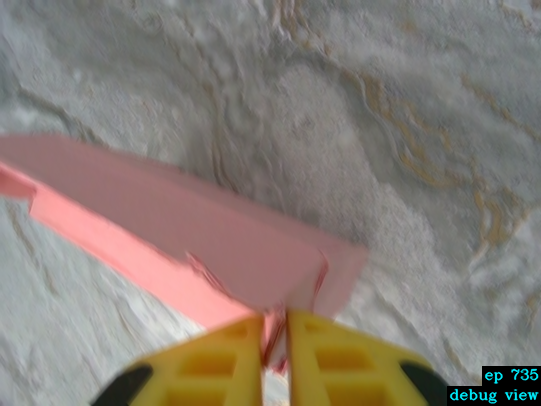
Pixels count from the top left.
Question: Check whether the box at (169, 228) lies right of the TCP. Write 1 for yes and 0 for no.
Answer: 0

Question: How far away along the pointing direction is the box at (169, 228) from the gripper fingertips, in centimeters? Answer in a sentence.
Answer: Along the tool axis, the box at (169, 228) sits beyond the tool tip by 3.2 cm.

